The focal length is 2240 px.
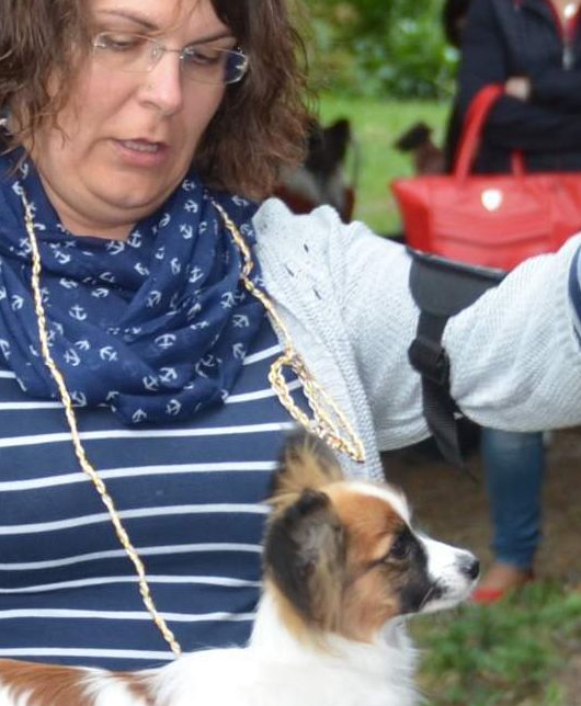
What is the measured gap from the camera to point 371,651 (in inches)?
80.9

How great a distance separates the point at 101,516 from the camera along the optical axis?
7.50ft

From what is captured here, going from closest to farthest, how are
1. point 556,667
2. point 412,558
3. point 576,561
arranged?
point 412,558 → point 556,667 → point 576,561

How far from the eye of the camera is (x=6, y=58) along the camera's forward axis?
2.39 metres

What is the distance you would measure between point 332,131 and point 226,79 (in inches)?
262

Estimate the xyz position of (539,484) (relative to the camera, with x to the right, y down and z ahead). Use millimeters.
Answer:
(755, 397, 6827)

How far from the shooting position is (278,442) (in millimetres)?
2351

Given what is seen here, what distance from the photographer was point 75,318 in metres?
2.36

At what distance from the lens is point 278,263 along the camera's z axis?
250 centimetres

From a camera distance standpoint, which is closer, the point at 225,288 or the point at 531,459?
the point at 225,288

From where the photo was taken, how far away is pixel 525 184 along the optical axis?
662 cm

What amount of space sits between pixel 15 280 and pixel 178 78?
269 millimetres

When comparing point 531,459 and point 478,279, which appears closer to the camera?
point 478,279

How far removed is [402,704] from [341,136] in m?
7.10

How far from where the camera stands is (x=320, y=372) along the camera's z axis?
2.41 metres

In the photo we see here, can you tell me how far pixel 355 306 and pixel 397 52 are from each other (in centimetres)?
1625

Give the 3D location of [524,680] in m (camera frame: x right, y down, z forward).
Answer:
(0.63, 0.88, 6.01)

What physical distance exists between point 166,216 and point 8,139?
0.63 feet

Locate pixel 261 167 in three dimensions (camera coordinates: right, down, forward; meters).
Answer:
(-0.03, -0.21, 2.60)

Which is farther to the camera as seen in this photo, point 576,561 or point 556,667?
point 576,561

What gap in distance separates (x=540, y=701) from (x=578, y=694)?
0.11m

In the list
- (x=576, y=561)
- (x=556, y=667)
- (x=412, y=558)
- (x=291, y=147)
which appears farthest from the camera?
(x=576, y=561)

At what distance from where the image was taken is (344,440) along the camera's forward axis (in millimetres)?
2345
